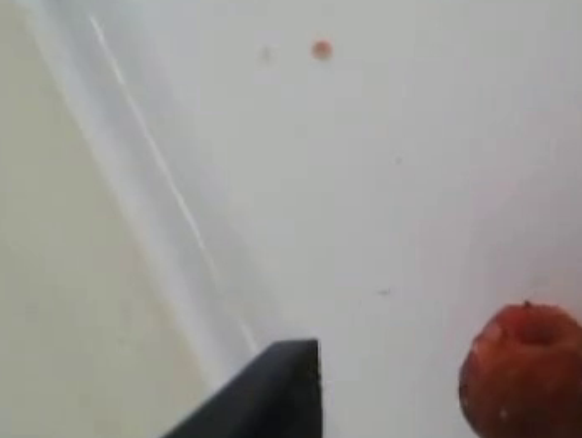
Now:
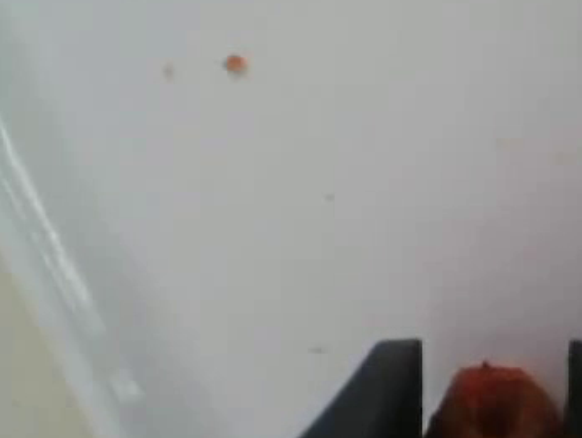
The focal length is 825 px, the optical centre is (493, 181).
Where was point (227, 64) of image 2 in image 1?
[315, 49]
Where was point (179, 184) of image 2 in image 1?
[272, 151]
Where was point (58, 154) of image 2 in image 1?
[170, 125]
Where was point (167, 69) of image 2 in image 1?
[264, 54]
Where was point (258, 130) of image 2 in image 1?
[340, 105]
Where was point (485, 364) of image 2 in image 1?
[527, 303]
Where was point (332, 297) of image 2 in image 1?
[400, 246]
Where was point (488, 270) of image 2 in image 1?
[533, 222]
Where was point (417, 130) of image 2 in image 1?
[475, 104]
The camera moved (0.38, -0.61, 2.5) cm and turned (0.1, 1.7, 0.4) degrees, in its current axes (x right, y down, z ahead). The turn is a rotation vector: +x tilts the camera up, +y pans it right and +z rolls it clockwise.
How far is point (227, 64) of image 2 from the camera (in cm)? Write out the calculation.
Match in image 1: (315, 49)
Lens distortion: small
Without the rotation = (315, 49) rotated by (-0.1, -1.7, -0.4) degrees = (288, 51)
Disparity in x = 288 - 227 = 61 px
Pixels from centre = 288 - 493 = -205 px
Depth = (focal length * move right - pixels from centre * move ahead) / disparity = (825 * 0.38 - (-205) * 2.5) / 61 = (313.5 - (-512.5)) / 61 = 826 / 61 = 13.5 cm
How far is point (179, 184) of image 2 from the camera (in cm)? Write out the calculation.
Match in image 1: (272, 151)
Lens distortion: small
Without the rotation = (272, 151) rotated by (-0.1, -1.7, -0.4) degrees = (245, 154)
Disparity in x = 245 - 179 = 66 px
Pixels from centre = 245 - 493 = -248 px
Depth = (focal length * move right - pixels from centre * move ahead) / disparity = (825 * 0.38 - (-248) * 2.5) / 66 = (313.5 - (-620)) / 66 = 933.5 / 66 = 14.1 cm
